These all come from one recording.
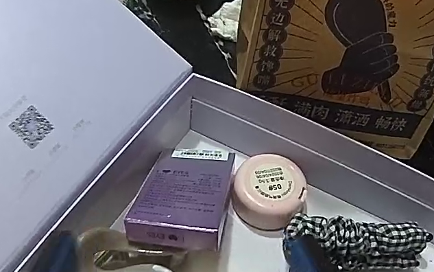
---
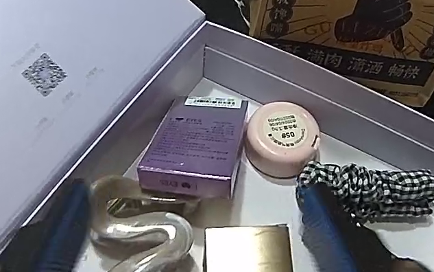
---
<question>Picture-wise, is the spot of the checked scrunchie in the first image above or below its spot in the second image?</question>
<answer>Below</answer>
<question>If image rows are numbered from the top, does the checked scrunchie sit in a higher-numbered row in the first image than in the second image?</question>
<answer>Yes</answer>
